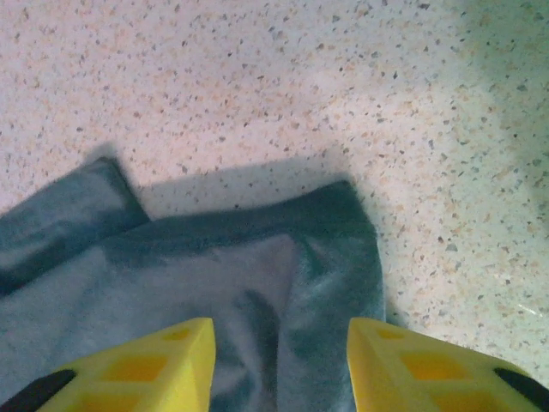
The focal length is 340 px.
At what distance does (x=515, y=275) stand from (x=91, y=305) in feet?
0.728

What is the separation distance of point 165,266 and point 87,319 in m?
0.059

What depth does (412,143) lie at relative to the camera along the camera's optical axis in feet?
0.542

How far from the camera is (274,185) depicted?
182mm

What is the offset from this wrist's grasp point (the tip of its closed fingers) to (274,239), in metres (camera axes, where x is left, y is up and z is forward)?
(0.002, 0.021, 0.063)

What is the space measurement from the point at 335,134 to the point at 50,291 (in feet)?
0.586

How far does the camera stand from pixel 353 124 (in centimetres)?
16.9

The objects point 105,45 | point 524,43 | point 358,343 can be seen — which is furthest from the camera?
point 105,45

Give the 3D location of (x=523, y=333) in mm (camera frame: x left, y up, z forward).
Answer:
(-126, -63, 169)

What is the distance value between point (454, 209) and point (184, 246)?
0.450 ft

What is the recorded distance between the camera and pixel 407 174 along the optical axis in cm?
16.8

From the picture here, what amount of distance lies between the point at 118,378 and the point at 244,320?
4.24 inches

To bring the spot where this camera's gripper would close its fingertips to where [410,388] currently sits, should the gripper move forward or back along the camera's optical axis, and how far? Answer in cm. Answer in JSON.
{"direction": "back", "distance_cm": 3.6}

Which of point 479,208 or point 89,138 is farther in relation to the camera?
point 89,138

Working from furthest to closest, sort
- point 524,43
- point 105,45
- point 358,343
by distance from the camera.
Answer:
1. point 105,45
2. point 524,43
3. point 358,343

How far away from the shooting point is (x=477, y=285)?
6.67 inches

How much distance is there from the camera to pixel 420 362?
7.1 cm

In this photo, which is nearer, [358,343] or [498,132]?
[358,343]

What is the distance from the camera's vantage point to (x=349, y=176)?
0.173 meters

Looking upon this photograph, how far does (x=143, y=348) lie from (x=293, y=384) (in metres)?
0.092

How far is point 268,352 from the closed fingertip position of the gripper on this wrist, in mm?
85

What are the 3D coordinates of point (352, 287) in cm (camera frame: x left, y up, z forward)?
(-3.4, -3.5, 15.0)

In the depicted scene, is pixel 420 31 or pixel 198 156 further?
pixel 198 156

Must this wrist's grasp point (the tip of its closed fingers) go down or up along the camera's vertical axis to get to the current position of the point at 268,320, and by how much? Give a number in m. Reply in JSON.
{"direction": "down", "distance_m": 0.021}

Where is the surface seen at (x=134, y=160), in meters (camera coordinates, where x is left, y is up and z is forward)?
(0.083, 0.028, 0.195)

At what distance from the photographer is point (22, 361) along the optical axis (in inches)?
7.69

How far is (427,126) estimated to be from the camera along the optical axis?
0.163m
